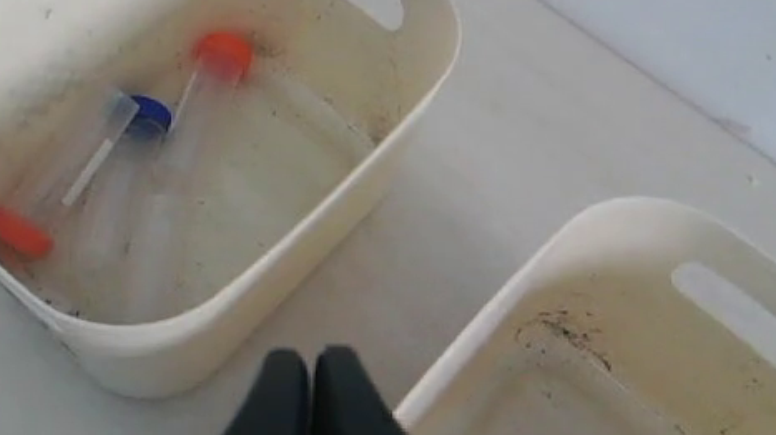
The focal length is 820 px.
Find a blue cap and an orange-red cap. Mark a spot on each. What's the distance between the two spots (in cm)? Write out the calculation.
Blue cap: at (147, 113), depth ≈ 48.1 cm
Orange-red cap: at (225, 50), depth ≈ 52.2 cm
Difference in the image plane ≈ 6.0 cm
Depth difference = 52.2 − 48.1 = 4.1 cm
Distance = √(difference in the image plane² + depth difference²) = √(6.0² + 4.1²) = 7.3 cm
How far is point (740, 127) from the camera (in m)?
0.553
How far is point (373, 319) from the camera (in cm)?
46.3
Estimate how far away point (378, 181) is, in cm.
42.4
